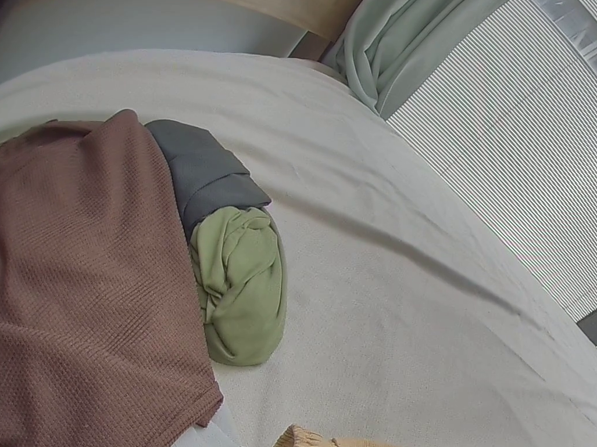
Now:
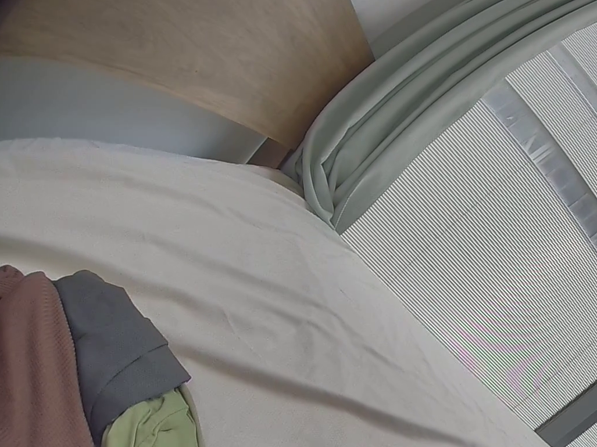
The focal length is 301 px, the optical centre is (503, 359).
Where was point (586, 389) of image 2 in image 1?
out of view
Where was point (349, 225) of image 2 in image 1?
[394, 111]
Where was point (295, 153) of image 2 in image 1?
[336, 45]
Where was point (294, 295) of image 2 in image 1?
[351, 162]
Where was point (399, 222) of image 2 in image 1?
[444, 105]
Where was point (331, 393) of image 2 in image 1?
[390, 240]
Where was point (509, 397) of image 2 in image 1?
[552, 287]
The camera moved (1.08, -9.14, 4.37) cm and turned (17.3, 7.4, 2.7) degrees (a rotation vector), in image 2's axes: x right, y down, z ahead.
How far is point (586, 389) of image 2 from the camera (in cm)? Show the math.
In image 1: out of view, so can't triangulate
Depth by eye ≈ 149.0 cm
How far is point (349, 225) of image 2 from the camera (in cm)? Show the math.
In image 1: (394, 111)
Lens distortion: too large to triangulate
Depth by eye ≈ 94.0 cm
